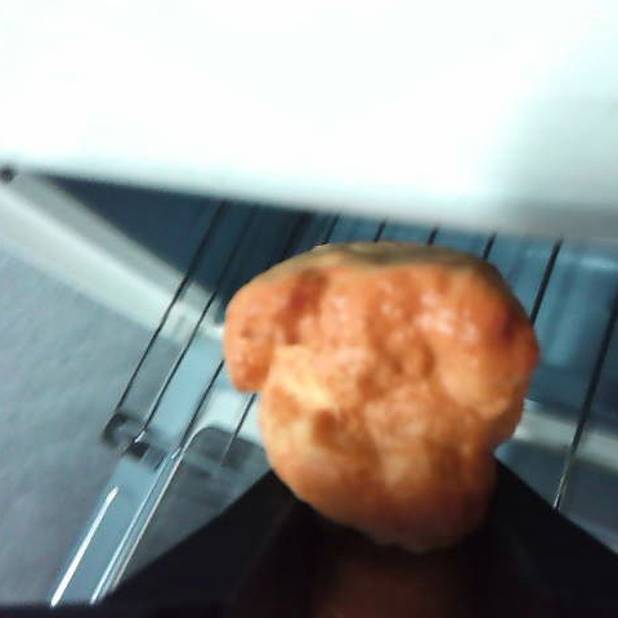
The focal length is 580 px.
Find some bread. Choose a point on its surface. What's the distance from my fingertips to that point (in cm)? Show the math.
Where the fingertips would meet: at (389, 446), depth: about 12.3 cm
Bread: at (383, 380), depth: about 7.9 cm
Ahead = object depth - fingertip depth = 7.9 - 12.3 = -4.4 cm
Right of the fingertips: about -0.1 cm
Down from the fingertips: about -2.0 cm
Total distance = sqrt(ahead^2 + right^2 + down^2) = sqrt((-4.4)^2 + (-0.1)^2 + (-2.0)^2) = 4.8 cm
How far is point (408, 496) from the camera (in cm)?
7.7
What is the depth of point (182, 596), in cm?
6.8
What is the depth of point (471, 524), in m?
0.08
